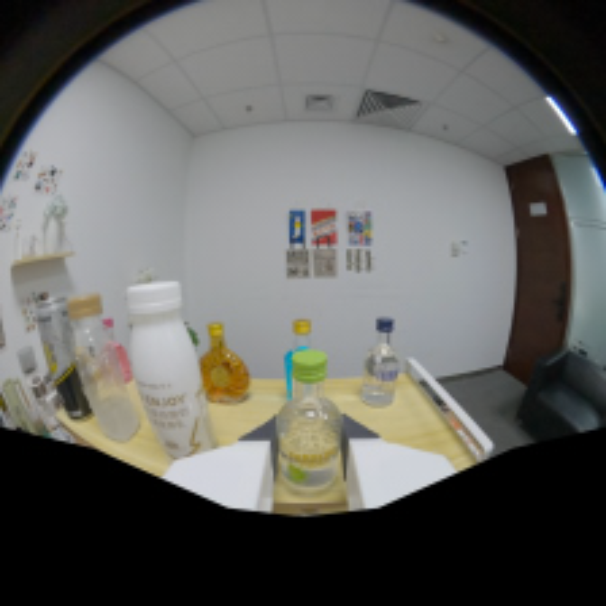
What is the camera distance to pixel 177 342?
0.439ft

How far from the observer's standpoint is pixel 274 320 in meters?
1.981

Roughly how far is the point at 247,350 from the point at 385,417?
75.65 inches

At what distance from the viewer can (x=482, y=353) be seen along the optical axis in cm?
203.6

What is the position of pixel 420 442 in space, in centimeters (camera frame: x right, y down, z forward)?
(10.8, 12.7, 17.1)

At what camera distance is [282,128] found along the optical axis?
66.40 inches

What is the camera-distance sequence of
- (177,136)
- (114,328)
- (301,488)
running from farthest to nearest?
(177,136) → (114,328) → (301,488)

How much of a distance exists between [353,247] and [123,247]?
1.698 m

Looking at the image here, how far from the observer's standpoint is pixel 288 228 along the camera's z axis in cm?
185.3

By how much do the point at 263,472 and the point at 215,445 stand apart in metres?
0.112

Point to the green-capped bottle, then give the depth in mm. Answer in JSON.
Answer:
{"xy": [309, 434], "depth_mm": 103}

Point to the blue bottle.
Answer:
[288,369]

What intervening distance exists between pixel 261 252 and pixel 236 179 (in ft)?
2.293

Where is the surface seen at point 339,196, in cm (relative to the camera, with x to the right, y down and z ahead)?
(30.1, -90.0, 179.9)

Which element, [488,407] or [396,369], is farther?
[488,407]

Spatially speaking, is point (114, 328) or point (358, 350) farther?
point (358, 350)

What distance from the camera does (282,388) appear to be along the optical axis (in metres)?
0.293

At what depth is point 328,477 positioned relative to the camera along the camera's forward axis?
4.53 inches

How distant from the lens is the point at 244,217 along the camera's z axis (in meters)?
1.839
